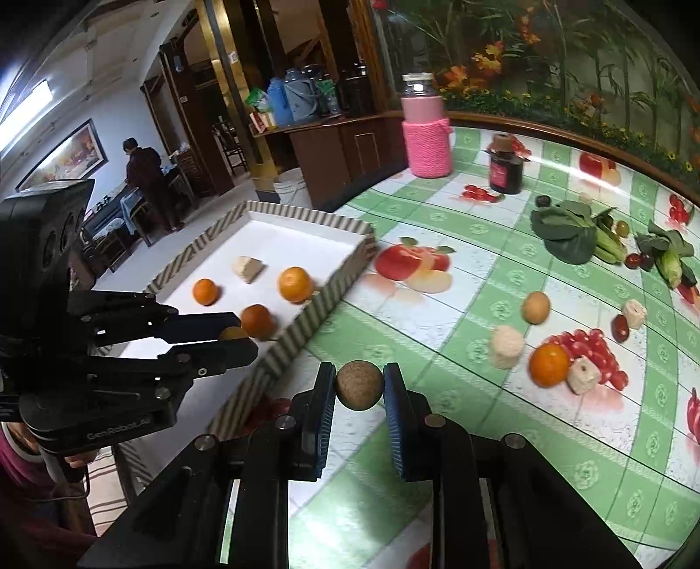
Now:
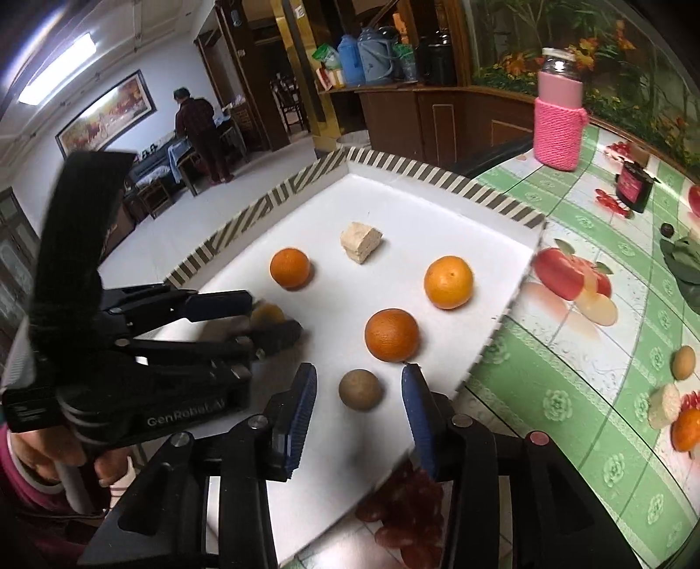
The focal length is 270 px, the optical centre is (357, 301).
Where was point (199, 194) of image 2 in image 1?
[153, 245]
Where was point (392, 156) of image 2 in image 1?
[272, 203]
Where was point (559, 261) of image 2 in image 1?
[398, 253]
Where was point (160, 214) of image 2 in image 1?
[118, 266]
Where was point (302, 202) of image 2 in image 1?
[216, 247]
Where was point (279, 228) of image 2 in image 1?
[201, 267]
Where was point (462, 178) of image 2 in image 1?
[315, 211]
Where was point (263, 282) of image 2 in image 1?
[189, 303]
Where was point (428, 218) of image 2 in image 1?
[297, 244]
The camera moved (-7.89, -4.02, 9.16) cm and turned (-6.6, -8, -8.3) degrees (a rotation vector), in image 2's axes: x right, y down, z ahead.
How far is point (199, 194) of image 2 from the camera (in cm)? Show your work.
In image 1: (153, 245)
Lens distortion: too large to triangulate
Depth by eye ~ 277.1 cm
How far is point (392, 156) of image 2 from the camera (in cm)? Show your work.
In image 1: (272, 203)
Lens distortion: too large to triangulate
Depth by eye ~ 23.5 cm
